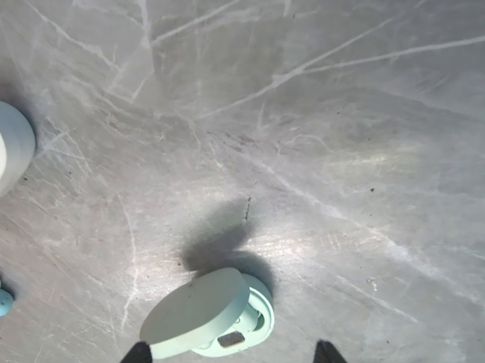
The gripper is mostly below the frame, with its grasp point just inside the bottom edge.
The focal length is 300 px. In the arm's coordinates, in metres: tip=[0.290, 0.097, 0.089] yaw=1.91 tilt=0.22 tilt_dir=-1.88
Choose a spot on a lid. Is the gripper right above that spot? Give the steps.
Lid: pixel (199, 310)
Spot straight below the gripper: (253, 233)
Offset right in the picture ≈ -0.020 m
Offset up in the picture ≈ -0.018 m
Picture right, in the arm's axes = (cos(yaw), sin(yaw)) = (cos(1.91), sin(1.91)) = (-0.333, 0.943)
Picture up, in the arm's axes = (-sin(yaw), cos(yaw)) = (-0.943, -0.333)
Move = offset right * picture right + offset up * picture up = -0.020 * (-0.333, 0.943) + (-0.018) * (-0.943, -0.333) = (0.024, -0.013) m
Goal = tip + move = (0.290, 0.097) + (0.024, -0.013) = (0.314, 0.084) m
Length of the move = sqrt(0.024^2 + (-0.013)^2) = 0.027 m
Lined up (within 0.02 m)? 0.027 >= 0.02, so no
